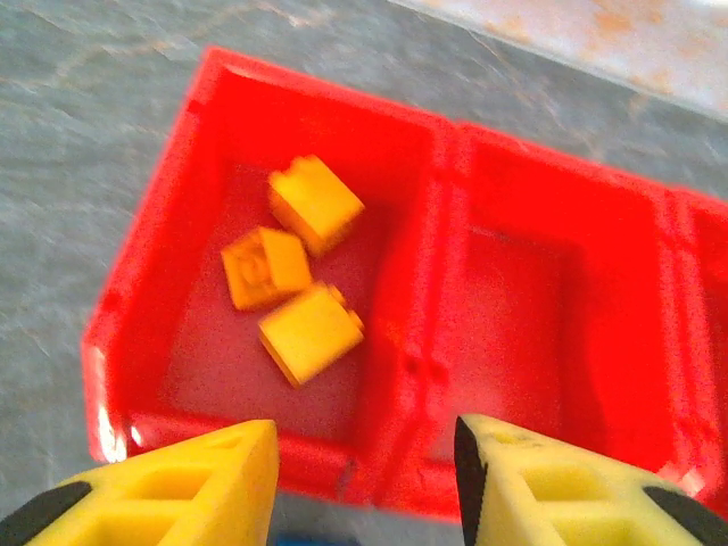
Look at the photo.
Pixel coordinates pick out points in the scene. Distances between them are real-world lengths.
straight-line distance point (196, 272) to point (363, 436): 12.1 cm
point (171, 258) distance from viewpoint: 19.2 cm
depth reading for point (449, 512): 19.9 cm
measured depth of point (196, 272): 23.7 cm
camera-to-point (445, 348) distance: 17.6 cm
farther-by point (607, 21) vs point (363, 436): 16.0 cm
point (199, 223) depth (from camera): 22.2 cm
